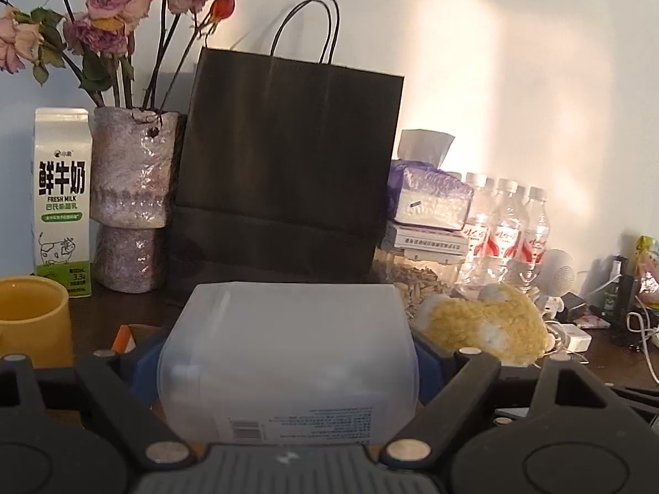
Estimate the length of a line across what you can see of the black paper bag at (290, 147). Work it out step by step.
Real size ≈ 24.8 cm
Edges: (186, 134), (389, 160)
Size in the image = √((389 − 186)² + (160 − 134)²) = 205 px
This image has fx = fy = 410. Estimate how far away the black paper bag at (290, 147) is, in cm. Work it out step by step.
Depth = focal length × real size ÷ size in the image = 410 × 24.8 ÷ 205 = 49.6 cm
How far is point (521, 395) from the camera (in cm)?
8.5
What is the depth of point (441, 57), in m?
0.561
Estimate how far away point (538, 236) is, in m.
0.580
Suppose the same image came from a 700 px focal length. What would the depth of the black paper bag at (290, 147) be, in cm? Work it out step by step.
Depth = focal length × real size ÷ size in the image = 700 × 24.8 ÷ 205 = 84.7 cm
